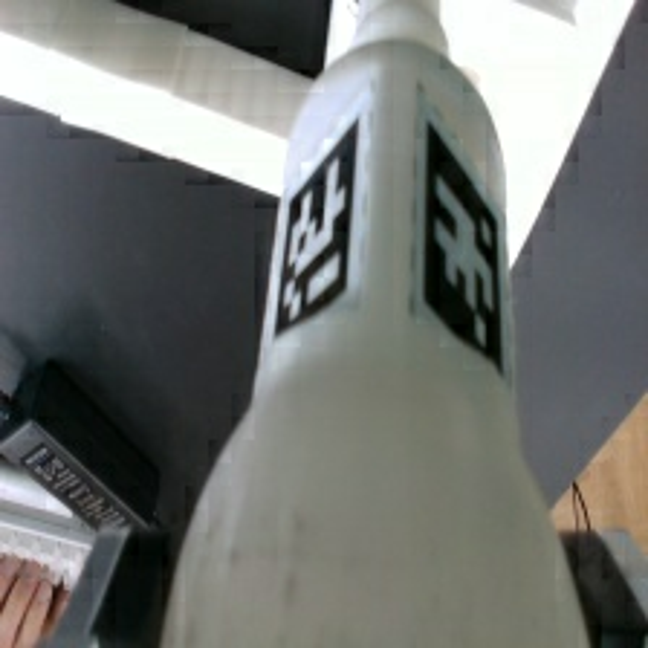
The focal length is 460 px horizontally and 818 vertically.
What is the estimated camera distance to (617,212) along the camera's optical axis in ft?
0.82

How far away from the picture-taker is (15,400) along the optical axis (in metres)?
0.35

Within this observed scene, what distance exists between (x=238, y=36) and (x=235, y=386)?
0.17m

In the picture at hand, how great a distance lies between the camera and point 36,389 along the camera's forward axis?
1.115 ft

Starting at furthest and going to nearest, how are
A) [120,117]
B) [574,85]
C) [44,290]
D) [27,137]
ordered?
[44,290] > [27,137] > [120,117] > [574,85]

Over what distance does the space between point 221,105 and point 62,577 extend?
1.298ft

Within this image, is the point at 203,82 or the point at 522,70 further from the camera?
the point at 203,82

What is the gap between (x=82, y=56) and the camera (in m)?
0.20

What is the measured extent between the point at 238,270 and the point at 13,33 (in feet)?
0.44

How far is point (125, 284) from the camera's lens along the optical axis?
30.6 centimetres

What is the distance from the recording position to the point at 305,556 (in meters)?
0.06

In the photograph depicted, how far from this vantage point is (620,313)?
28.8 cm

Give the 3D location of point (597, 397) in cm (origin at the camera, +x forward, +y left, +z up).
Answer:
(32.8, -19.2, -3.2)

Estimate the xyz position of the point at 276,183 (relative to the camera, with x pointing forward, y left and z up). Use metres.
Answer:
(0.217, 0.025, 0.036)

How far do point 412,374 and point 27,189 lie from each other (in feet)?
0.93

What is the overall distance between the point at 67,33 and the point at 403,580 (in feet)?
0.68

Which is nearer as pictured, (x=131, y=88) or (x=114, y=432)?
(x=131, y=88)

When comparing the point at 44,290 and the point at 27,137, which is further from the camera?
the point at 44,290

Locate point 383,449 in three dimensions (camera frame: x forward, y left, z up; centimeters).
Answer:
(6.4, -0.8, -1.0)

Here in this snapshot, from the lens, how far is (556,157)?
198 mm

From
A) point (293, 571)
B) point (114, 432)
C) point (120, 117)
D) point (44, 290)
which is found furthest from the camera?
point (114, 432)

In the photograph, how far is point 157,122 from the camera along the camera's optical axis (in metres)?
0.21

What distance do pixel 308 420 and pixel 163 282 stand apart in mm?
259
